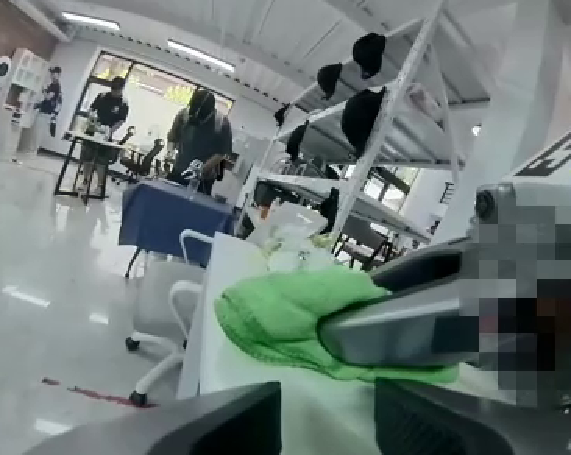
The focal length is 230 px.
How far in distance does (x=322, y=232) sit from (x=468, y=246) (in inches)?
26.66

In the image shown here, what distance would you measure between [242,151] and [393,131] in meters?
4.395

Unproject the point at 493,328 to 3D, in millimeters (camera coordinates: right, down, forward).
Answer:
(85, 39, 67)

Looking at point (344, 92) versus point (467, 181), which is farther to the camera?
point (344, 92)

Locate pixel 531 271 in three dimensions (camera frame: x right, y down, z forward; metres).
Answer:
(0.104, 0.015, 0.066)

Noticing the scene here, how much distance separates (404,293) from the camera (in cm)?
10.4

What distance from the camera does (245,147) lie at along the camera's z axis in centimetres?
510.3

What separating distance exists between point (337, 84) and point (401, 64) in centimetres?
61.4

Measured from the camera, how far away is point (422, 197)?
216.26 inches

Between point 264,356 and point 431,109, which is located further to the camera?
point 431,109

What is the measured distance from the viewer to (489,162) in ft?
2.393

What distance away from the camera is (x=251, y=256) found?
18.81 inches

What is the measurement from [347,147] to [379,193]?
464.8 cm

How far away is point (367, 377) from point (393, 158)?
161.7cm

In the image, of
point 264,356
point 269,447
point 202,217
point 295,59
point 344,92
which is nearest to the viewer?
point 269,447

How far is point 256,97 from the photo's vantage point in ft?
16.505

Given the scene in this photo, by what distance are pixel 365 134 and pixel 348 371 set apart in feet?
2.656

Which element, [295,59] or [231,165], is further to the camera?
[231,165]

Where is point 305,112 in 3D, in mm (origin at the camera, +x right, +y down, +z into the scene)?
(181, -1242, 2472)

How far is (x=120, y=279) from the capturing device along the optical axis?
58.62 inches

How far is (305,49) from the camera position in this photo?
9.747 feet

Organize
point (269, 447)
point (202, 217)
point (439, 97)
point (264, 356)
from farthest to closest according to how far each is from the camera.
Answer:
point (202, 217) → point (439, 97) → point (264, 356) → point (269, 447)

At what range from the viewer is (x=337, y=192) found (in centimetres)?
81.3
